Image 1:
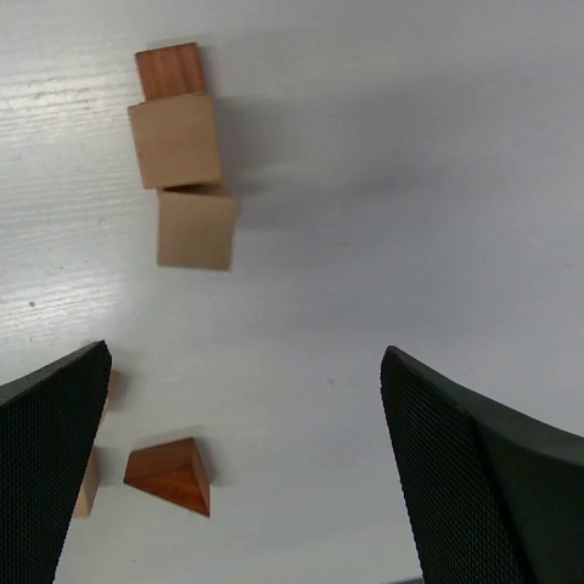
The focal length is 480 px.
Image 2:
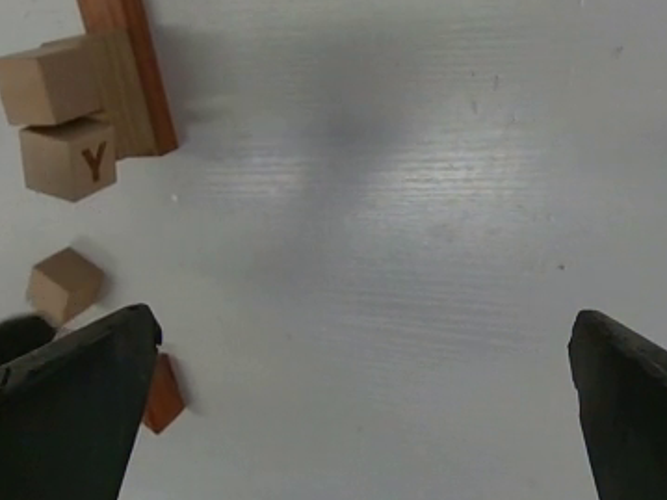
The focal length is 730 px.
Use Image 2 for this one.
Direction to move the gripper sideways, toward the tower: left.
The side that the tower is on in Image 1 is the left.
